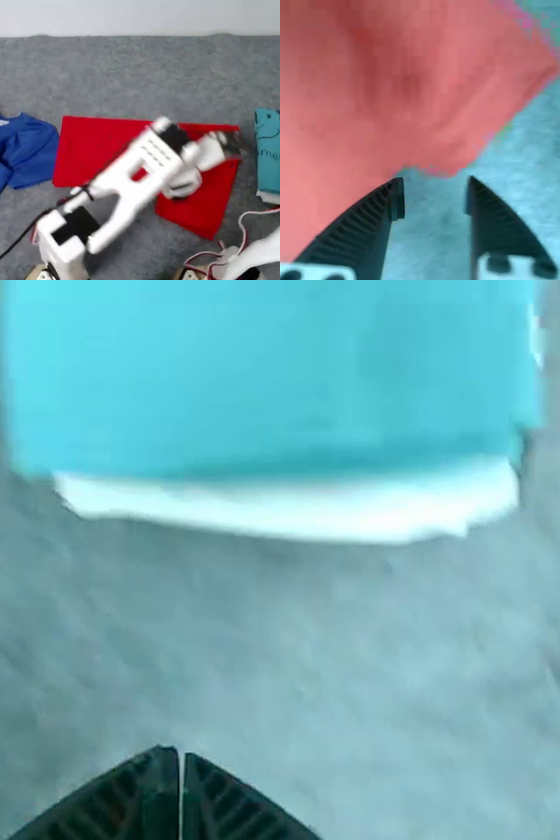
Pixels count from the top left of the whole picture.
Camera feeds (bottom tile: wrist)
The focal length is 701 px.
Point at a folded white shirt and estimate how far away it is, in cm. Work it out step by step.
Pixel: (287, 508)
Endpoints: (78, 514), (518, 495)
Apparent size = sqrt((518 - 78)^2 + (514 - 495)^2) = 440 px
Physical size: about 14.2 cm
Depth = focal length * physical size / apparent size = 701 * 14.2 / 440 = 22.6 cm
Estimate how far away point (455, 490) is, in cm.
21.6
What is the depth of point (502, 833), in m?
0.303
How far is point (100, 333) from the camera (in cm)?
17.8
